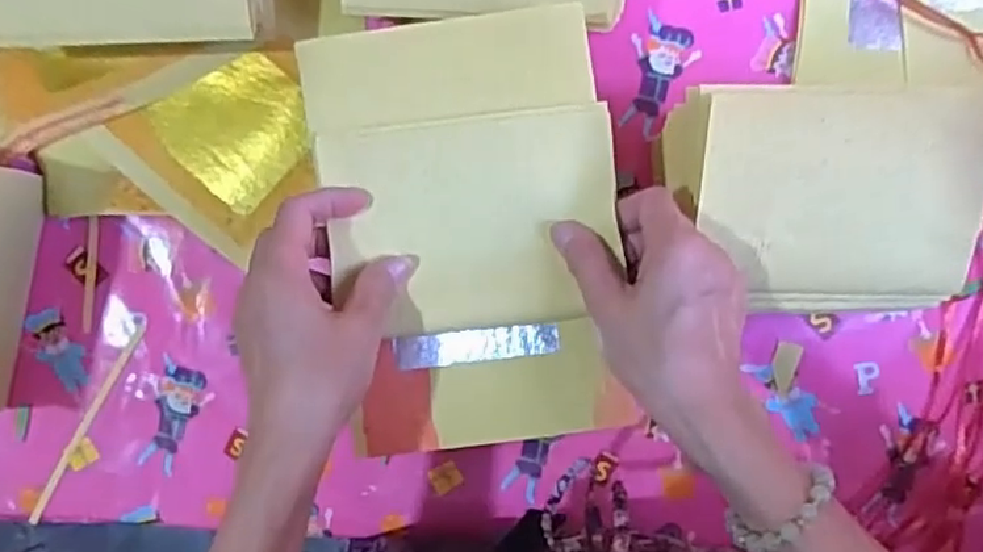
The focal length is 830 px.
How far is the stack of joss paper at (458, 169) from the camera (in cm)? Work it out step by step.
Endpoints: (443, 20), (487, 326)
Physical span ~ 16.7 cm
Apparent span = sqrt((487 - 443)**2 + (326 - 20)**2) = 309 px
Depth = focal length * physical span / apparent span = 830 * 16.7 / 309 = 44.9 cm
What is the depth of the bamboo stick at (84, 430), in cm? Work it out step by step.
Endpoints: (144, 319), (30, 523)
Physical span ~ 16.1 cm
Apparent span = sqrt((144 - 30)**2 + (523 - 319)**2) = 234 px
Depth = focal length * physical span / apparent span = 830 * 16.1 / 234 = 57.1 cm
